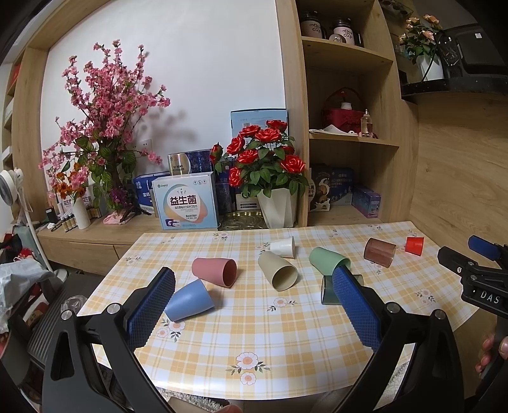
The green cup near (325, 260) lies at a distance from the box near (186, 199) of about 23.6 inches.
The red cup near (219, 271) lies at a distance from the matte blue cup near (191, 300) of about 4.0 inches.
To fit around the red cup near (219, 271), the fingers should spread 2.5 inches.
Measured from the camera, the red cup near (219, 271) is 17.3 inches away.
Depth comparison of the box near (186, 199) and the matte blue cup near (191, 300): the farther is the box.
